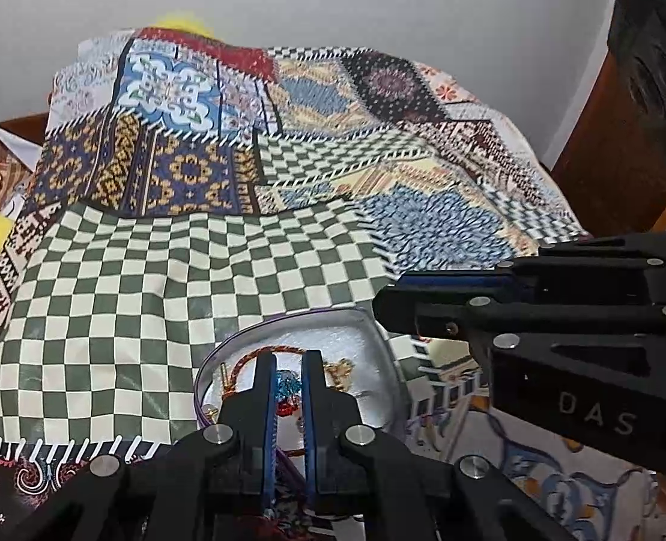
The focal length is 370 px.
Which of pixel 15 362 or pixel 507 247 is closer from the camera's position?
pixel 15 362

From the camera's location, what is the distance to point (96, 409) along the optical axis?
14.9 cm

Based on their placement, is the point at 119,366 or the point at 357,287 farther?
the point at 357,287

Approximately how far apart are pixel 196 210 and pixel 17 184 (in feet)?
1.806

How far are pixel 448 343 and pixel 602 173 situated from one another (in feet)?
6.387

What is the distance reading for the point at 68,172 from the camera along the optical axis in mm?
276

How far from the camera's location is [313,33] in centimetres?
111.3

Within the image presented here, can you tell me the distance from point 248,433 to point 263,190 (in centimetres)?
28.8

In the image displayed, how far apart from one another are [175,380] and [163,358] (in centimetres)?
1.3

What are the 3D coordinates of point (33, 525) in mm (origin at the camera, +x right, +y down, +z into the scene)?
(-52, 47, 37)

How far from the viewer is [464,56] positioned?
132.5 centimetres

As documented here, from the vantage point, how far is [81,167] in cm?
27.7

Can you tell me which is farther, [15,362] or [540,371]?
[15,362]

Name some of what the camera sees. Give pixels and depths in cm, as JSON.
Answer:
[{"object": "patchwork bedspread", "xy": [146, 304], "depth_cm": 18.9}]

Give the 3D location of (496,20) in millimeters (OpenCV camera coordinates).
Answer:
(739, -1059, 1206)

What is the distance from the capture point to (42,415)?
0.445 ft

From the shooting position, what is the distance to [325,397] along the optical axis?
0.097 meters

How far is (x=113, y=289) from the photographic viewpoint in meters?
0.187
